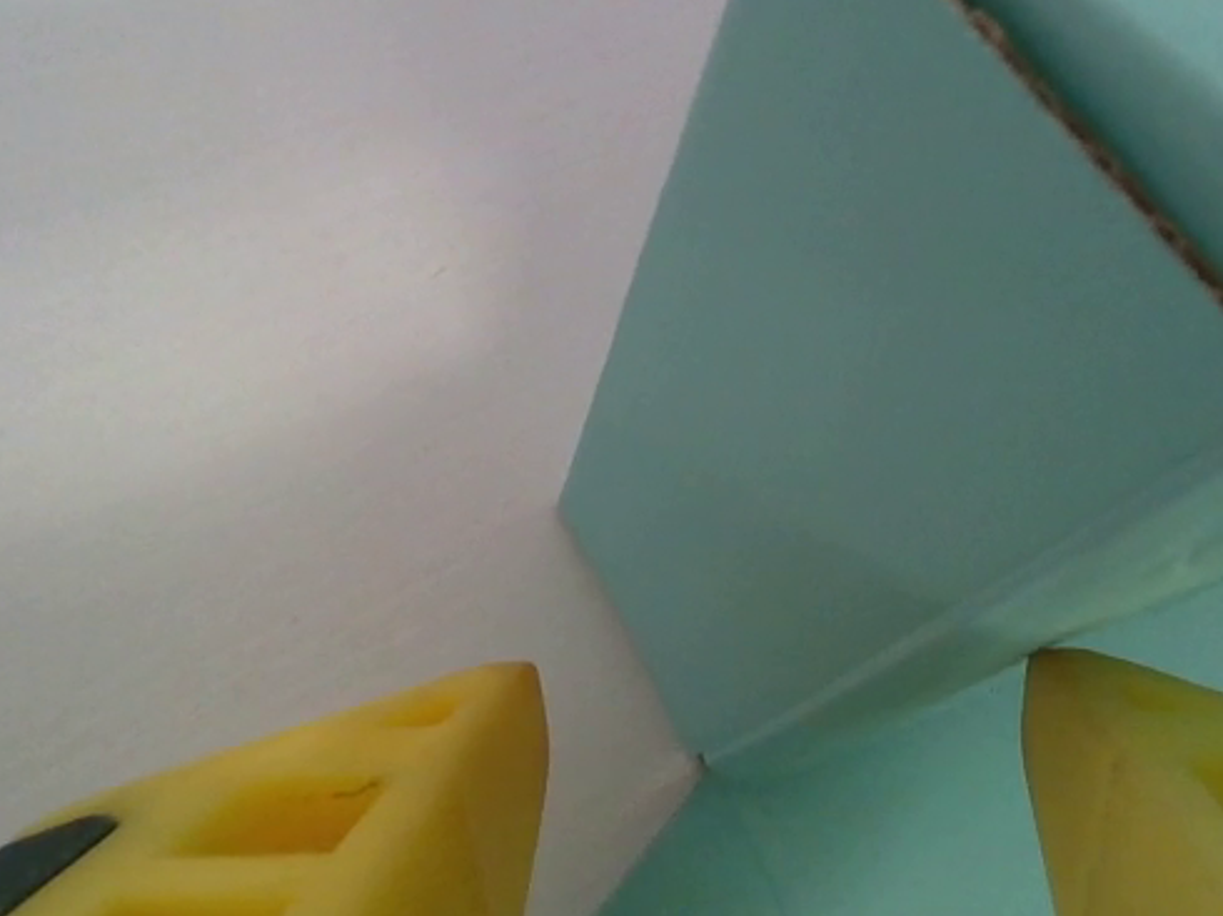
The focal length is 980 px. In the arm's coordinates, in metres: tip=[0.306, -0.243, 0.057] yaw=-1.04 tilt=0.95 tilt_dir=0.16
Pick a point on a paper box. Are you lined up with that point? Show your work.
Paper box: pixel (959, 370)
Where the gripper would land if it went straight down: (771, 709)
Gap right in the image ≈ -0.010 m (measured in the arm's xy plane; from this camera angle, the point appears right of the landing spot)
Gap up in the image ≈ 0.017 m
Image right, in the arm's axes = (cos(yaw), sin(yaw)) = (cos(-1.04), sin(-1.04)) = (0.506, -0.862)
Image up, in the arm's axes = (-sin(yaw), cos(yaw)) = (0.862, 0.506)
Move = gap right * image right + gap up * image up = -0.010 * (0.506, -0.862) + 0.017 * (0.862, 0.506) = (0.010, 0.017) m
New position = tip + move = (0.306, -0.243) + (0.010, 0.017) = (0.316, -0.226) m
Length of the move = sqrt(0.010^2 + 0.017^2) = 0.01972 m
Lined up (within 0.02 m)? 0.01972 < 0.02, so yes
